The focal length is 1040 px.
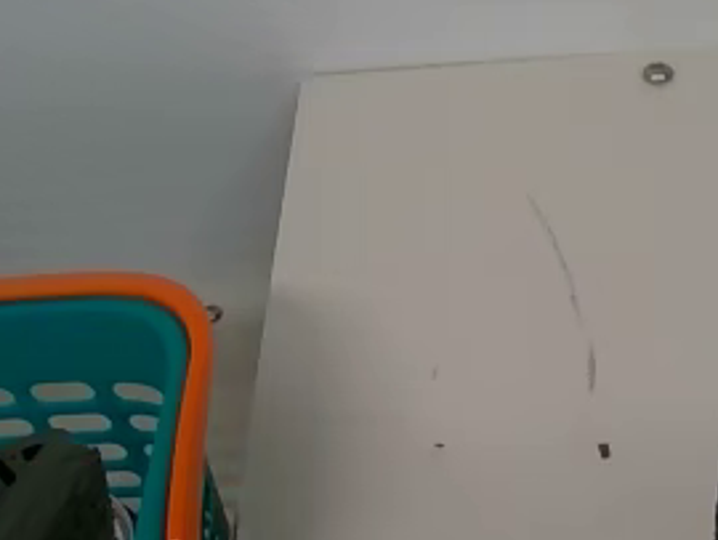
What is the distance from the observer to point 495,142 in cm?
46.6

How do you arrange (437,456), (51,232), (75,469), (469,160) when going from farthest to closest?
(51,232), (469,160), (437,456), (75,469)

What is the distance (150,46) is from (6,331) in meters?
0.17

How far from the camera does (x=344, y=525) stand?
350 mm

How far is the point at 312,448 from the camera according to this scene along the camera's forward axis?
37.3 centimetres

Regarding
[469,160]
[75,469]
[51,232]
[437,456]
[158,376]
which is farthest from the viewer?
[51,232]

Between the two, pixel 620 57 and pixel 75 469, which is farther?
pixel 620 57

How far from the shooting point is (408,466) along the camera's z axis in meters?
0.36

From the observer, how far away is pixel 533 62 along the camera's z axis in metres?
0.50

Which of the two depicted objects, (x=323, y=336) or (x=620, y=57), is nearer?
(x=323, y=336)

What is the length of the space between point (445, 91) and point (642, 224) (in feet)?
0.41

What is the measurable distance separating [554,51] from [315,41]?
113 millimetres

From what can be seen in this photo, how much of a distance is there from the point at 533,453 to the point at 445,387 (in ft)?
0.14

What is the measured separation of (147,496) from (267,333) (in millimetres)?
127

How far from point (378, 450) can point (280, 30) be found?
0.741 ft

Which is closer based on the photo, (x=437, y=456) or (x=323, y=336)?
(x=437, y=456)

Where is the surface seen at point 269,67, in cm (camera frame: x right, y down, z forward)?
(-4.1, -9.6, 51.9)

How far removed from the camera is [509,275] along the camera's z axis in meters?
0.41

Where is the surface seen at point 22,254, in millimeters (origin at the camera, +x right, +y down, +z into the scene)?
(-190, -7, 622)

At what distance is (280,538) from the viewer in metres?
0.35

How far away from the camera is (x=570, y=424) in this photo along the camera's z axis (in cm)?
36.0

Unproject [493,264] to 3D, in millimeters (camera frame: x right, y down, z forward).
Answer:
(55, -2, 417)

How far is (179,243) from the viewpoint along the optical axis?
1.993 ft
